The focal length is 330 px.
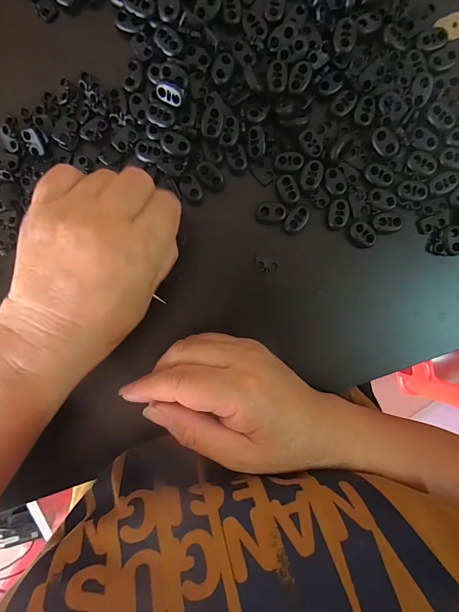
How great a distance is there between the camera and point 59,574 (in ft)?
0.525

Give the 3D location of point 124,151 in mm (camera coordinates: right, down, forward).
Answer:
(-74, -109, 228)

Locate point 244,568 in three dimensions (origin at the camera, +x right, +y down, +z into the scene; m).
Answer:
(0.007, 0.129, 0.159)

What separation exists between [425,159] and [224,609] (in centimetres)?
28.9

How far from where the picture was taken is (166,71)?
0.214 meters

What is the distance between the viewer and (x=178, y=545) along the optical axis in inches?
6.61

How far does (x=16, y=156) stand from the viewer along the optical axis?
22.6 cm

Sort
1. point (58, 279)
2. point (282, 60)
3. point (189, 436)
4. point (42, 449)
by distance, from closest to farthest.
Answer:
point (58, 279) < point (189, 436) < point (282, 60) < point (42, 449)

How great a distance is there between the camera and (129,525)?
6.87 inches

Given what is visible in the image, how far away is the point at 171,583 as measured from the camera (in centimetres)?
15.8

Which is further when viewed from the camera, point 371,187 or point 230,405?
point 371,187

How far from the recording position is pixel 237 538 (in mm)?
167

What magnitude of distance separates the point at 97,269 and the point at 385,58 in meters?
0.232

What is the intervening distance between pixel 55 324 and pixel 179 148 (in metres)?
0.139

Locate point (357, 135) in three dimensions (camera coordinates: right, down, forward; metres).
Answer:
(0.090, -0.120, 0.229)

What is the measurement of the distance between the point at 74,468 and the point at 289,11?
401 mm

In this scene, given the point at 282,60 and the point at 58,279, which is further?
the point at 282,60

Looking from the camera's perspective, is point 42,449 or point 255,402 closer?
point 255,402

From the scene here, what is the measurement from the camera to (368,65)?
8.58 inches

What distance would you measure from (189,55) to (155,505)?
0.933ft

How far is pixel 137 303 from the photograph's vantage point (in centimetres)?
18.0

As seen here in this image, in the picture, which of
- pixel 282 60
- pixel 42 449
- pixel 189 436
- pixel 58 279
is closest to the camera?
pixel 58 279

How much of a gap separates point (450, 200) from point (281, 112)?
134mm
